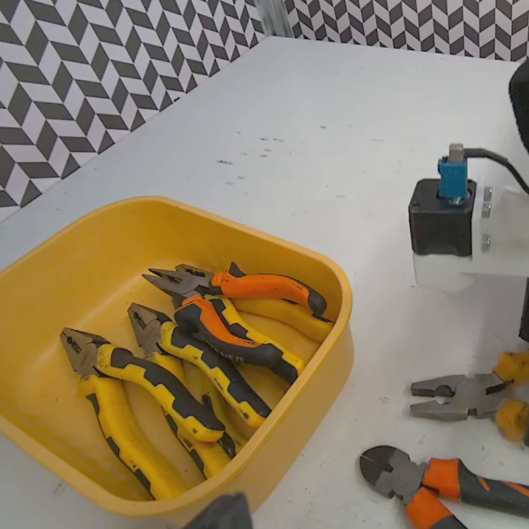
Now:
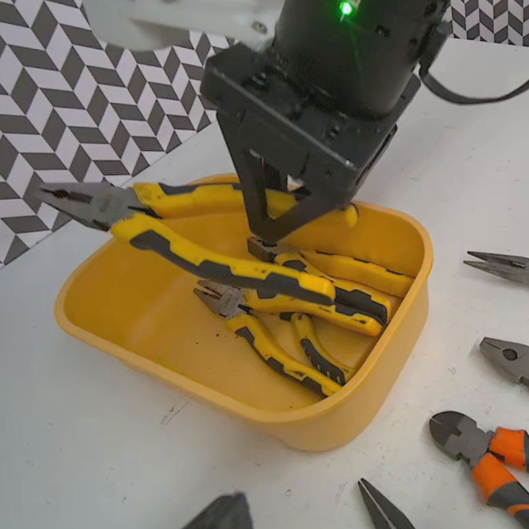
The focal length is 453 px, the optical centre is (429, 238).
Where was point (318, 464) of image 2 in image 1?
hidden
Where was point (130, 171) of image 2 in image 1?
[21, 203]
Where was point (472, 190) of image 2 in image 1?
[401, 204]
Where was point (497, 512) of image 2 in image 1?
out of view
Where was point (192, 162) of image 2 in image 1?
[95, 189]
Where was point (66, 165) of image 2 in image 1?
out of view
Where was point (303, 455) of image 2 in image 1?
hidden
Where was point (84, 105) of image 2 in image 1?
out of view
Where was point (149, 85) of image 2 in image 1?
[38, 105]
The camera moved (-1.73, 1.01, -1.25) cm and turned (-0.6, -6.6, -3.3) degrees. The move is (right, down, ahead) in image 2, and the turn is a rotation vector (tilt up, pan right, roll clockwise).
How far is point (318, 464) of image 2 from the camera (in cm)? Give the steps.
Match in image 1: hidden, so can't triangulate
Depth by eye ≈ 28.7 cm
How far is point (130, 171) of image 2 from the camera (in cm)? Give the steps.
Match in image 1: (21, 203)
Lens distortion: small
With the camera's turn undone = (21, 203) rotated by (0.6, 6.6, 3.3) degrees = (109, 182)
Shift in x = 109 - 130 = -21 px
Pixels from centre = 109 - 429 = -320 px
Depth = (focal length × move right - pixels from centre × move ahead) / shift = (453 × (-1.73) - (-320) × (-1.25)) / (-21) = (-783.69 - 400) / (-21) = -1183.69 / (-21) = 56.4 cm
